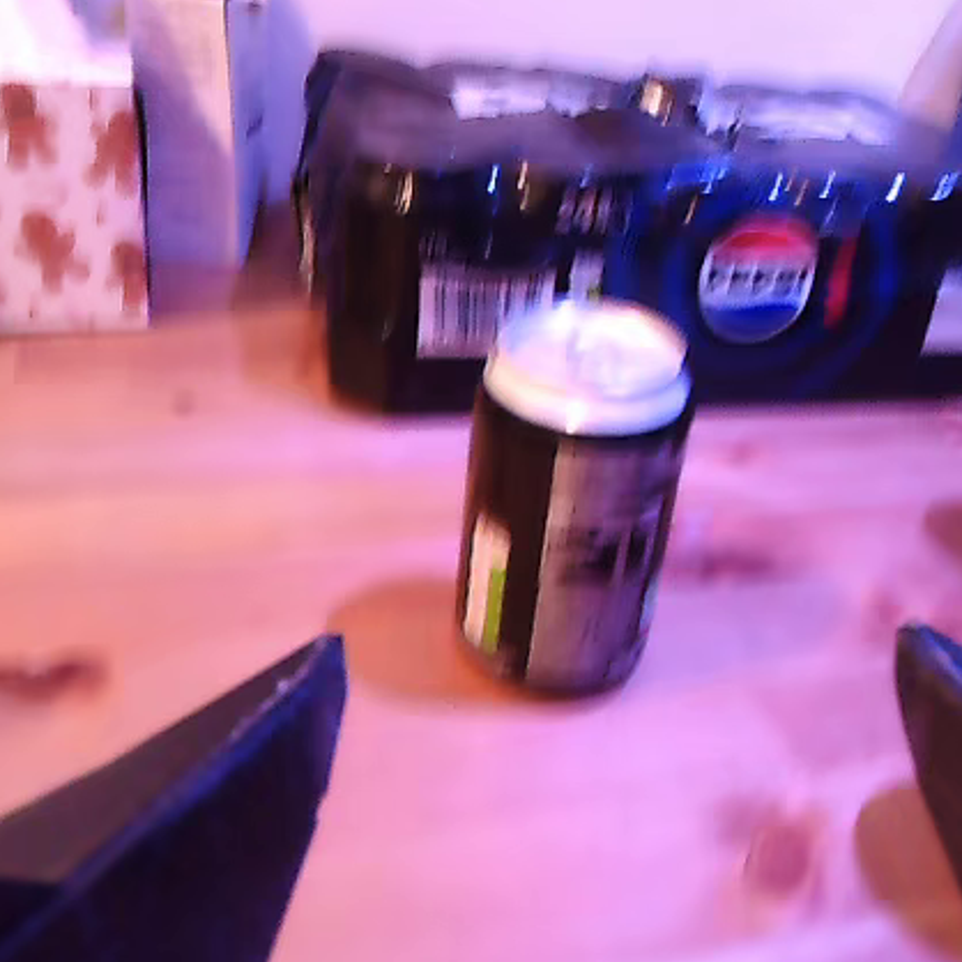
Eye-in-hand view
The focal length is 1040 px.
the label-side can near (583, 408) - width (meters): 0.062
the label-side can near (583, 408) length estimate (meters): 0.122
farther of the tissue box near (1, 180) and the label-side can near (583, 408): tissue box
